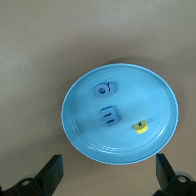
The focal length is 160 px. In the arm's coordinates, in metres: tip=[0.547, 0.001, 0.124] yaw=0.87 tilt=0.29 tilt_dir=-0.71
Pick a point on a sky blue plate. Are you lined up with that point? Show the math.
Sky blue plate: pixel (83, 139)
Going straight down, the gripper lands at: (113, 104)
Offset right in the picture ≈ -0.059 m
Offset up in the picture ≈ -0.068 m
Picture right, in the arm's axes = (cos(yaw), sin(yaw)) = (cos(0.87), sin(0.87)) = (0.645, 0.764)
Picture up, in the arm's axes = (-sin(yaw), cos(yaw)) = (-0.764, 0.645)
Move = offset right × picture right + offset up × picture up = -0.059 × (0.645, 0.764) + (-0.068) × (-0.764, 0.645) = (0.014, -0.089) m
Target = tip + move = (0.547, 0.001) + (0.014, -0.089) = (0.561, -0.088) m
Distance to move = √(0.014² + (-0.089)²) = 0.090 m
Lined up (within 0.02 m)? 0.090 ≥ 0.02, so no
